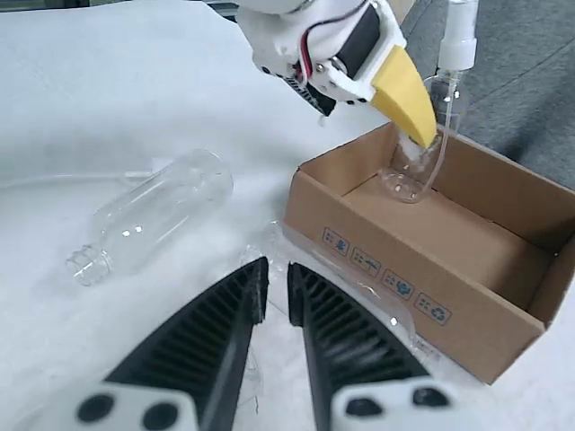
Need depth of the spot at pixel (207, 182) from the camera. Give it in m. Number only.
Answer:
0.315
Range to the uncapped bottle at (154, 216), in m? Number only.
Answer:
0.277
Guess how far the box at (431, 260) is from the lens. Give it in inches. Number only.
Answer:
8.0
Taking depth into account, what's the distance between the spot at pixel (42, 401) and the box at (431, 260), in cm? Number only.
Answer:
19.1
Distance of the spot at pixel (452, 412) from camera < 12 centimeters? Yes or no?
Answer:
yes
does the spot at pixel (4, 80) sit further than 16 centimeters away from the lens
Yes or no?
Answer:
yes
